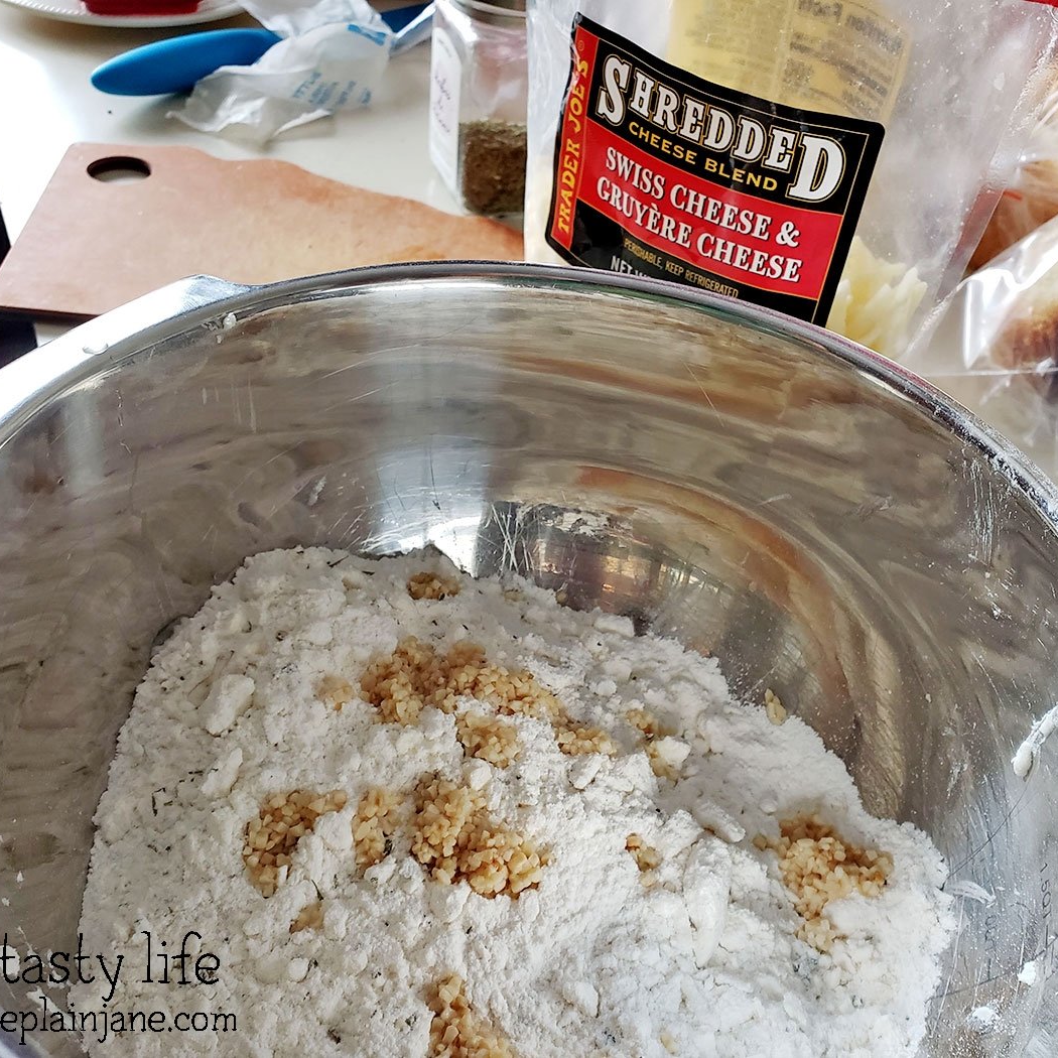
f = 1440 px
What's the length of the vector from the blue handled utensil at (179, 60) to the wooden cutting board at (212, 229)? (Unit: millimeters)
Around 113 mm
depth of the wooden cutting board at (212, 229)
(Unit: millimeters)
Around 642 mm
